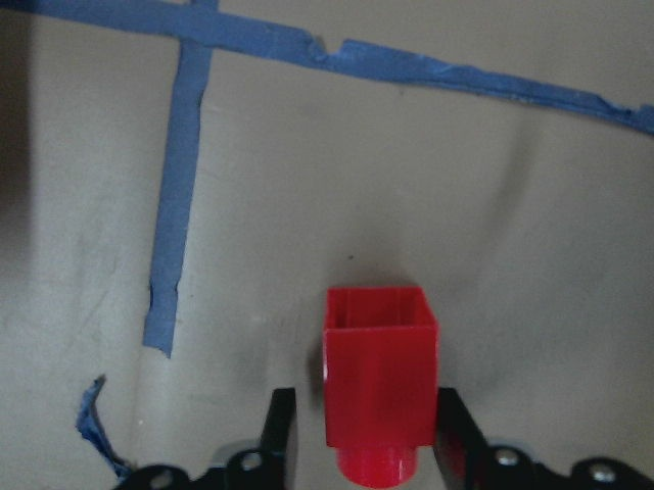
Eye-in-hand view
> Is the spot at (169, 443) farther from the camera than the spot at (479, 121), or is it the other way around?
The spot at (169, 443)
> What's the straight distance from the spot at (479, 121) over to the spot at (372, 336)?
0.070 meters
> what is distance between the spot at (59, 99) and the spot at (165, 456)
0.126 meters
> Would you say the spot at (115, 408) or the spot at (372, 336) is farther from the camera?
The spot at (115, 408)
> Checking: how far is the spot at (165, 456) from my camera right now?
0.172 meters
